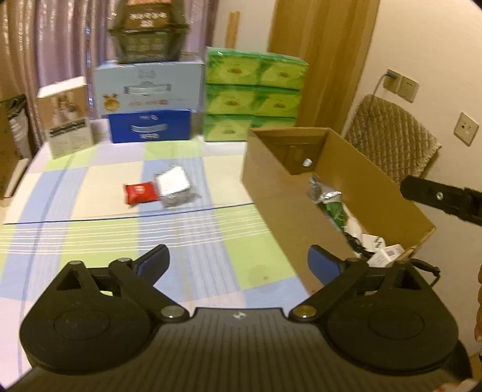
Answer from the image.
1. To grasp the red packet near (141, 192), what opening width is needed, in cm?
My estimate is 3.8 centimeters.
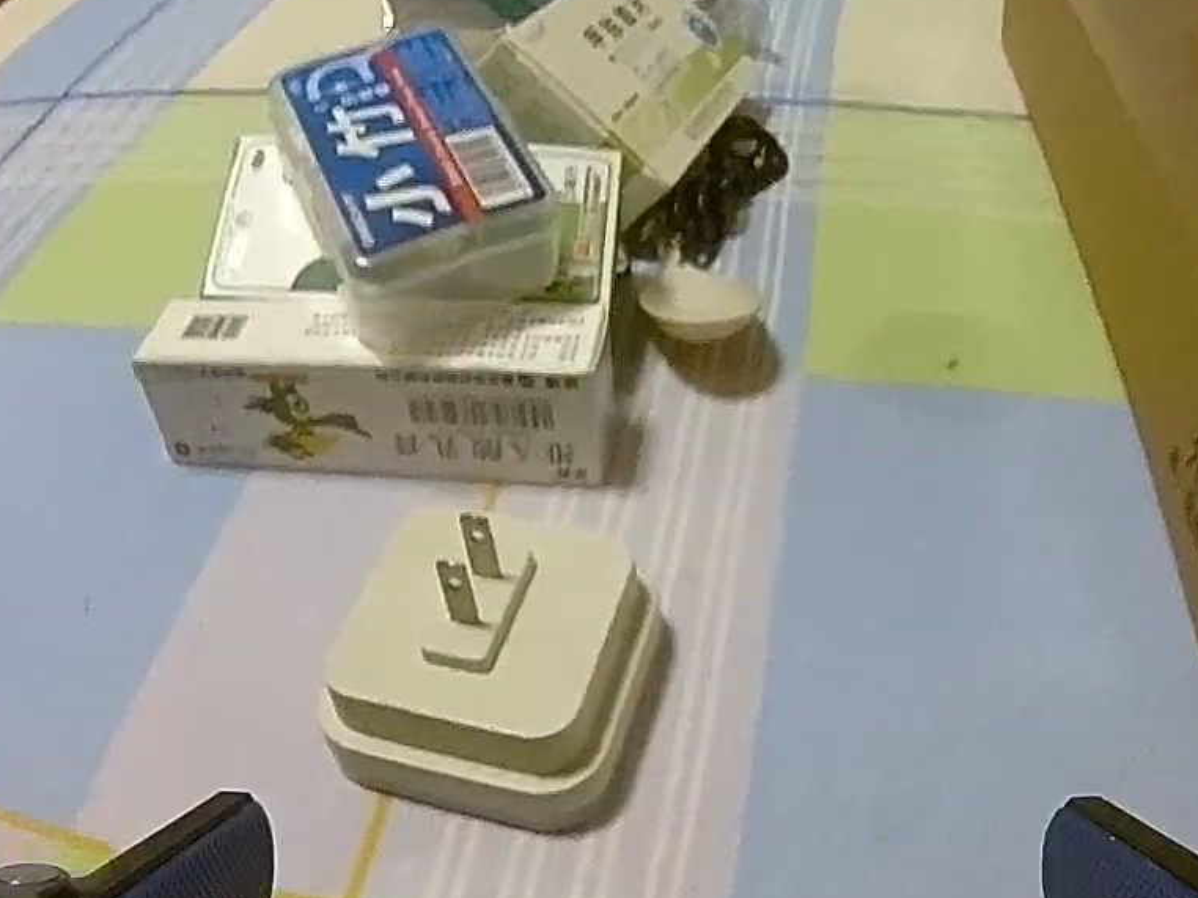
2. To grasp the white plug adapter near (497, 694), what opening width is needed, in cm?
My estimate is 6.5 centimeters.
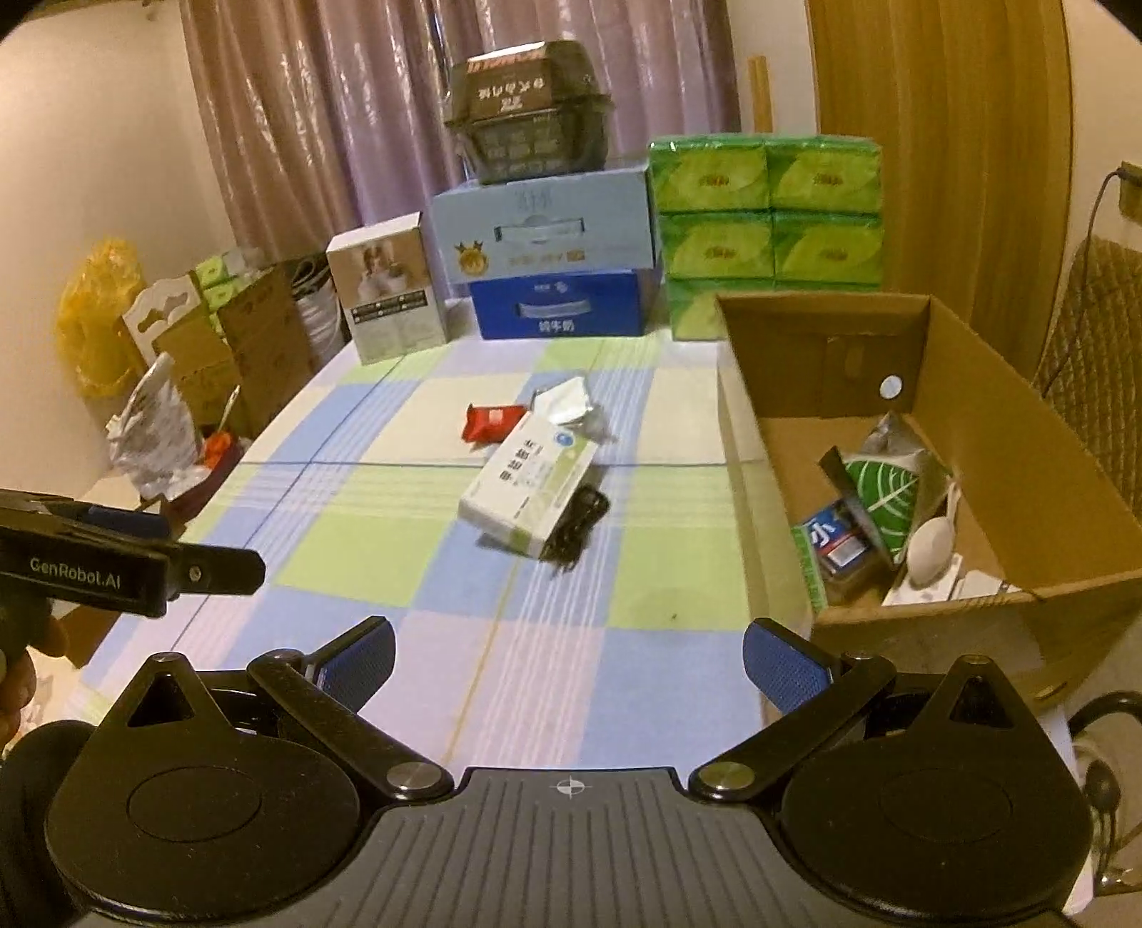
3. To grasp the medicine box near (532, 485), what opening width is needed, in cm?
My estimate is 7.0 centimeters.
